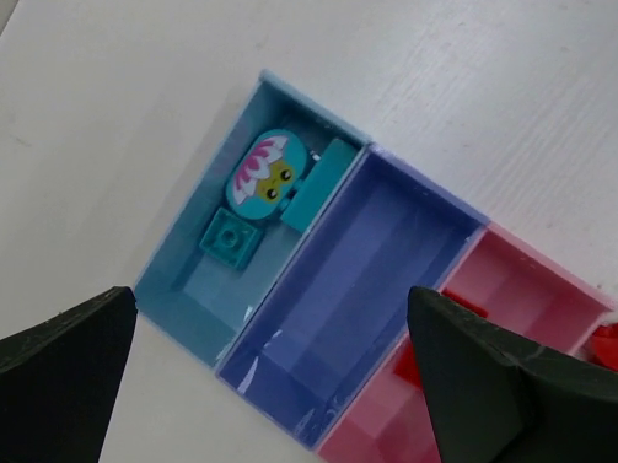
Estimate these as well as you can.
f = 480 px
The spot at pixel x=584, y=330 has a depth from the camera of 9.9 inches.
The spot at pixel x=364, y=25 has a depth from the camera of 13.1 inches.
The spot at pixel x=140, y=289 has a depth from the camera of 11.9 inches.
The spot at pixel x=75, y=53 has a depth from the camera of 14.8 inches.
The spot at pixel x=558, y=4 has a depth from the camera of 12.2 inches.
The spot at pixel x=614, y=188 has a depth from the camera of 12.1 inches.
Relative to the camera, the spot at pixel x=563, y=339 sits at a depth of 10.4 inches.
